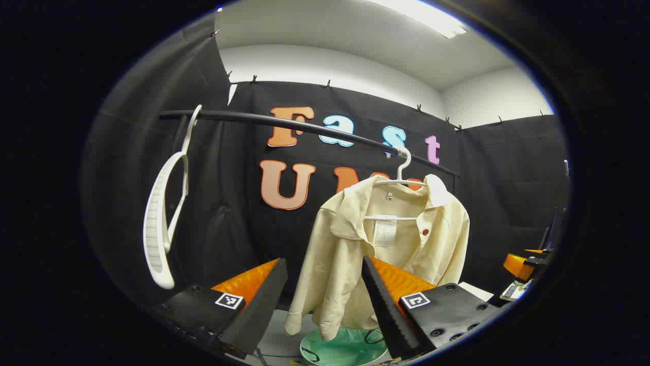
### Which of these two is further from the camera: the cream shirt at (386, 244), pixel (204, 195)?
Pixel (204, 195)

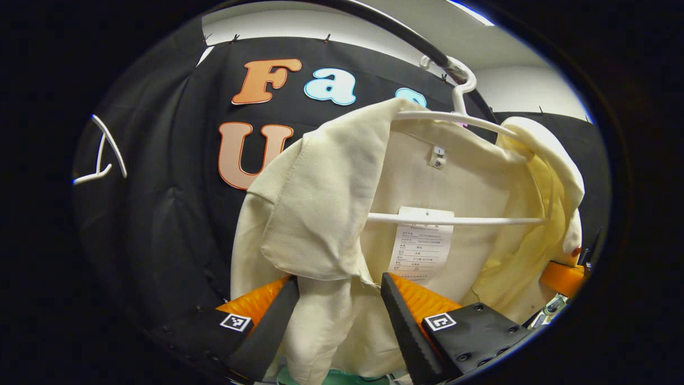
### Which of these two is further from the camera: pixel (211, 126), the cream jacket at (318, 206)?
Pixel (211, 126)

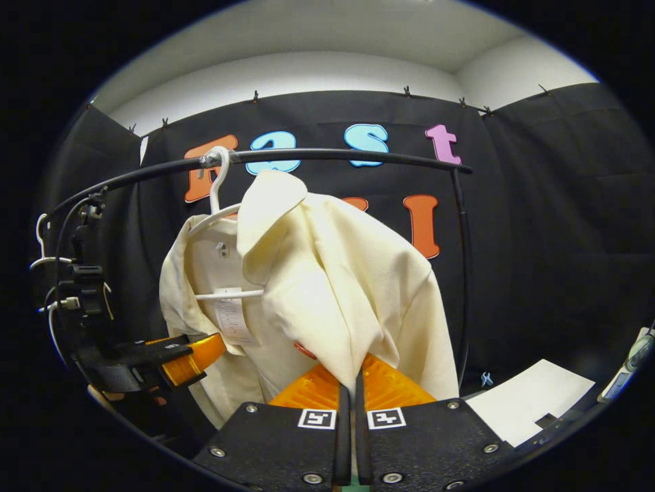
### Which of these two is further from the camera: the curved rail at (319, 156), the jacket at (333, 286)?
The curved rail

